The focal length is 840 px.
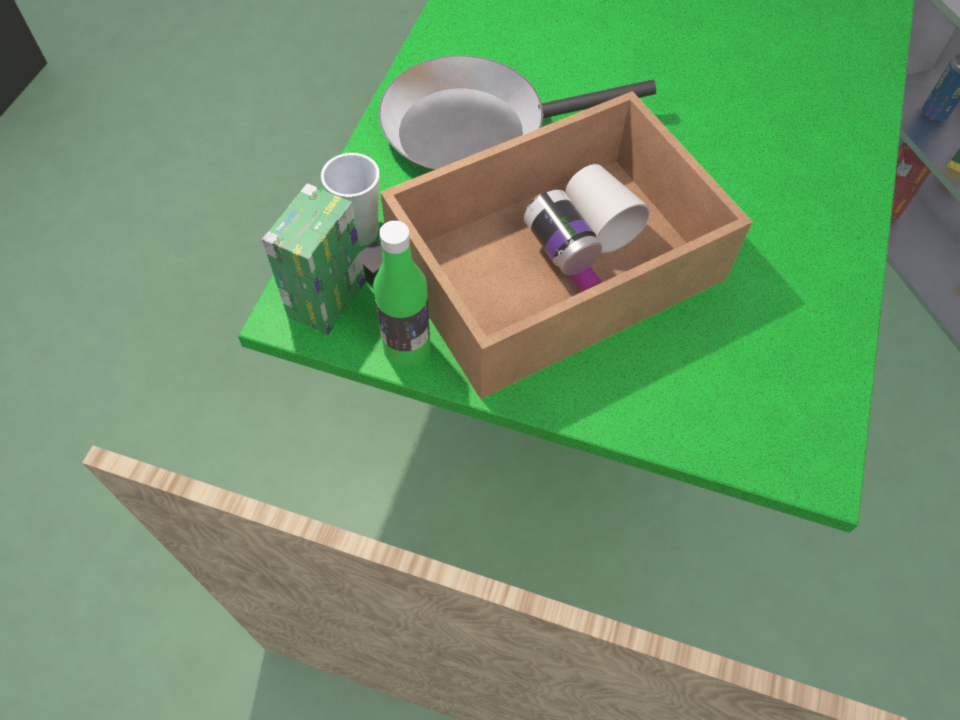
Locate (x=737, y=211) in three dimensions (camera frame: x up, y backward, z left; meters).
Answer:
(0.184, -1.037, -0.318)

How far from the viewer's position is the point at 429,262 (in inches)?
38.95

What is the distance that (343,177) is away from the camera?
1.108m

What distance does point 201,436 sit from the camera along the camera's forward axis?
72.23 inches

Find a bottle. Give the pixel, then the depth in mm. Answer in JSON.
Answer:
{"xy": [401, 300], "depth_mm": 931}

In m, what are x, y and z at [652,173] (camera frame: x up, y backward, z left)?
(0.258, -1.162, -0.239)

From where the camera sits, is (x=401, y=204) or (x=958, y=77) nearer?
(x=401, y=204)

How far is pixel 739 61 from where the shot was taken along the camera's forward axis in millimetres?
1353

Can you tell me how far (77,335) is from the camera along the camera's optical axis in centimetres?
196.0

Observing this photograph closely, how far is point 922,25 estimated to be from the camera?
1.879 metres

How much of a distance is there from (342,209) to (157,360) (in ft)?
3.717

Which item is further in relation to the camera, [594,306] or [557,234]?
[557,234]

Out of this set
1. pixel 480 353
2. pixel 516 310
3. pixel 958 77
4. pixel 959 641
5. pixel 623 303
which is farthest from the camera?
pixel 958 77

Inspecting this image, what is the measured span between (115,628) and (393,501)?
0.587m

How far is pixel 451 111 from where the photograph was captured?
1.279m

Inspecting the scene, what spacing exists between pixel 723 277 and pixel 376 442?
947 millimetres

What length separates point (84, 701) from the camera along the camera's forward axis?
155.8 centimetres

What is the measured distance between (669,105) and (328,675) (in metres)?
1.185
